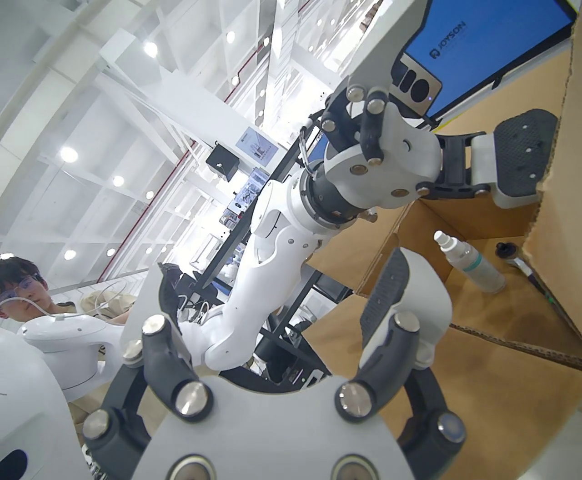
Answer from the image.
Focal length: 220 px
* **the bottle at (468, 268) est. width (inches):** 1.5
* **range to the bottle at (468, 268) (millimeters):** 313
